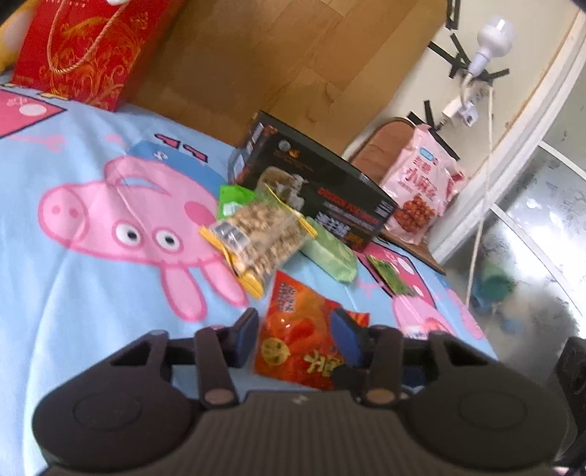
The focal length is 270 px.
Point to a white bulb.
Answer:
(493, 37)

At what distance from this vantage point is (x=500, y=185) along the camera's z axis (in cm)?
59.8

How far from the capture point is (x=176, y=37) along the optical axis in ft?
0.932

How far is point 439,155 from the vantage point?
0.466 m

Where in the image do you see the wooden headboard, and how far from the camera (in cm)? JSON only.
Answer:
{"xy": [293, 59], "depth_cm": 35.9}

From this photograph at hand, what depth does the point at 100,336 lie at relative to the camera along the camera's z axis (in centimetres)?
9.3

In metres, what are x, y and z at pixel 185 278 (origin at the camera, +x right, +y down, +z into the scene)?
(-0.068, 0.016, 0.151)

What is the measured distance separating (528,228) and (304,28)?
0.690 meters

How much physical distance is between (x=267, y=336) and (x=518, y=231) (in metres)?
0.730

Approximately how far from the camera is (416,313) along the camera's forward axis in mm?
316

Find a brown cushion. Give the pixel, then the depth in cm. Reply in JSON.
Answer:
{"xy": [385, 141], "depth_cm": 49.9}

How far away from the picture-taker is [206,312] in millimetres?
143

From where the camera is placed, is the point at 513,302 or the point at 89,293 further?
the point at 513,302

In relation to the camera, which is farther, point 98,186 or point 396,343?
point 98,186

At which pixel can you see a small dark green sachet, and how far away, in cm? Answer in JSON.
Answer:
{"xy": [390, 276], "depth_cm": 35.3}

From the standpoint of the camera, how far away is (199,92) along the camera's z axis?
35.9 centimetres

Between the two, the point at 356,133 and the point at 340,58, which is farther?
the point at 356,133

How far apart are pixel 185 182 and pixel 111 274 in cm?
13.4

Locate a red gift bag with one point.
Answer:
[88, 48]

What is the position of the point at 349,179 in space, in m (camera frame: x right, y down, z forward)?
(0.054, -0.078, 0.283)

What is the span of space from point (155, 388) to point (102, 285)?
0.083 m

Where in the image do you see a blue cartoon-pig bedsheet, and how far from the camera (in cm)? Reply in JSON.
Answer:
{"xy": [92, 256], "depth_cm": 11.6}

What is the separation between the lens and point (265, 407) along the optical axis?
55 mm
